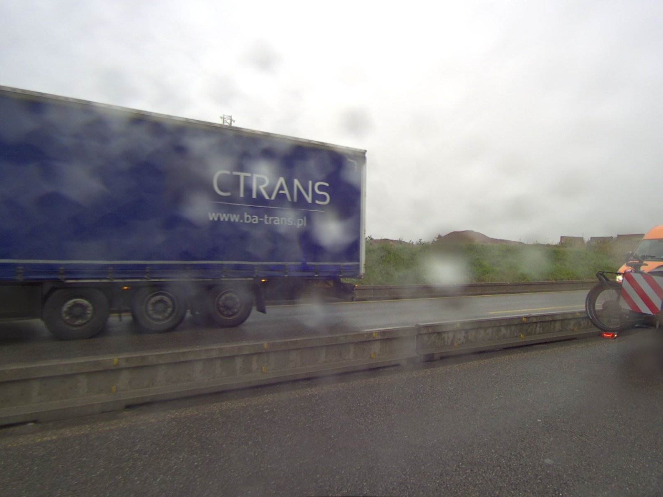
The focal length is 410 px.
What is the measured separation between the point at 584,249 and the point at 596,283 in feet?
1.56

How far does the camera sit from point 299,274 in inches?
364

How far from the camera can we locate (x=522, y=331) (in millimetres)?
6761

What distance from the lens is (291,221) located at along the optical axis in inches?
359

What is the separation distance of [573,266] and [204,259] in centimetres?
647

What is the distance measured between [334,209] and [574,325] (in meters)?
5.58

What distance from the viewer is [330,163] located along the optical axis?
9482 millimetres

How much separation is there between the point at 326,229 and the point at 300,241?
2.13 feet

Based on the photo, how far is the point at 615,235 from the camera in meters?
5.38

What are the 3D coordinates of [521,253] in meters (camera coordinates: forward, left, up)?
(30.11, -14.33, -0.35)

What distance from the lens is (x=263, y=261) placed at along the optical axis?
883cm

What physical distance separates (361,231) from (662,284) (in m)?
5.95

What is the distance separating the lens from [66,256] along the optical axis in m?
7.22

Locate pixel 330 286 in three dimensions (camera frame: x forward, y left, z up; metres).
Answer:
(9.48, 0.03, -0.84)

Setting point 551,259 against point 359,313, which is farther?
point 359,313

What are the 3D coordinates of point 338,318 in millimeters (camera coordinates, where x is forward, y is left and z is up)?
(9309, -175, -1543)

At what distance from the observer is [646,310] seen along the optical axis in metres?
5.03

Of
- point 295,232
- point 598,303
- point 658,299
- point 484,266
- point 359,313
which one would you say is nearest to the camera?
point 658,299

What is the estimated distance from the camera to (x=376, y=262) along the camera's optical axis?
1011 centimetres

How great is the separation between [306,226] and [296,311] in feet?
6.06

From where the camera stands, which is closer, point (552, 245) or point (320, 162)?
point (552, 245)

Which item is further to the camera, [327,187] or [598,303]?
[327,187]

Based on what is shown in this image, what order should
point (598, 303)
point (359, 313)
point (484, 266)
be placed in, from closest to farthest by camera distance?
point (598, 303) < point (359, 313) < point (484, 266)
